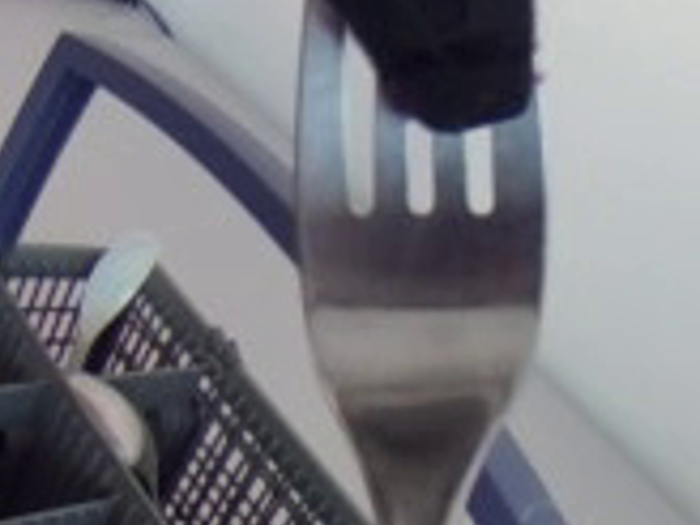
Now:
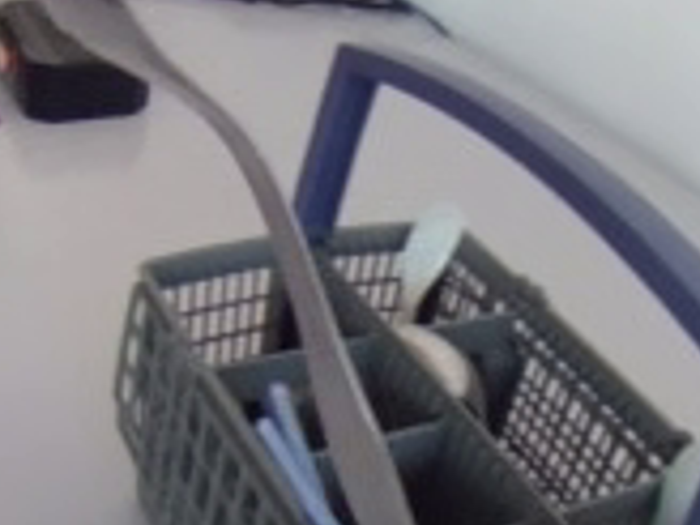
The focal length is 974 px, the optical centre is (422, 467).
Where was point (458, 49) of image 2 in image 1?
[180, 52]
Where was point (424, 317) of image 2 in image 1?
[98, 359]
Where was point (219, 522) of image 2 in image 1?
out of view
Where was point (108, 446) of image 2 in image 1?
out of view
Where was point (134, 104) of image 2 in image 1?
out of view
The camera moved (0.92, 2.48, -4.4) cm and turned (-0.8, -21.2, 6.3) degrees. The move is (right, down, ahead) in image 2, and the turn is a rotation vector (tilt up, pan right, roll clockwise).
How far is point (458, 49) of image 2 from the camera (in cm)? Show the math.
In image 1: (180, 52)
Lens distortion: too large to triangulate
Depth ≈ 101.3 cm
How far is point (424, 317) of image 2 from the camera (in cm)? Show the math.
In image 1: (98, 359)
Lens distortion: too large to triangulate
Depth ≈ 42.4 cm
